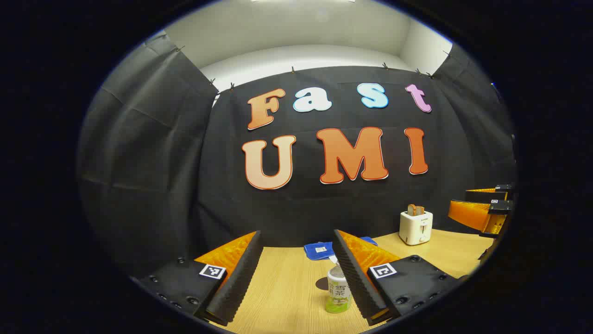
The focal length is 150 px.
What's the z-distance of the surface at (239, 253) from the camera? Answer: 95mm.
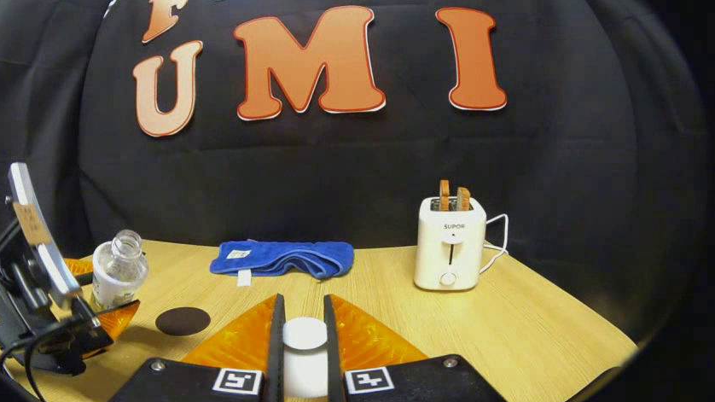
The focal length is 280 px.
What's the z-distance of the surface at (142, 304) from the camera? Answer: 367mm.
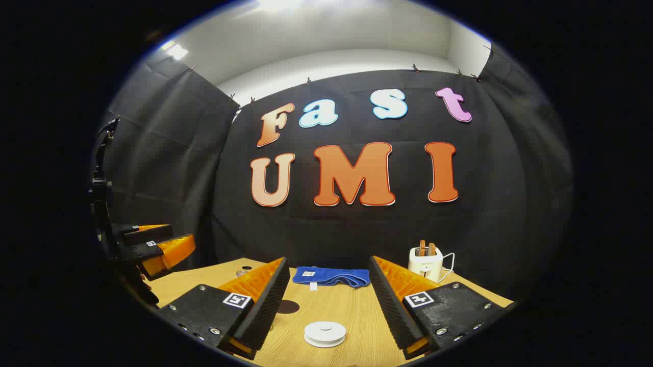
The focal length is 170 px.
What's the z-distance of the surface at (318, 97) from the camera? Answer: 931mm.
